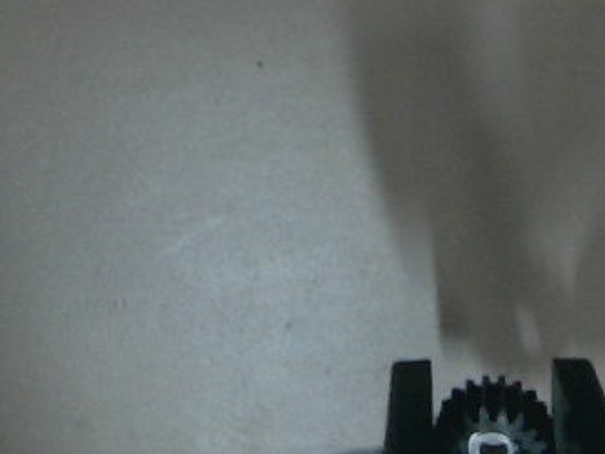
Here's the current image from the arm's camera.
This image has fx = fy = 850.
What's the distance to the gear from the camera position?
140 millimeters.
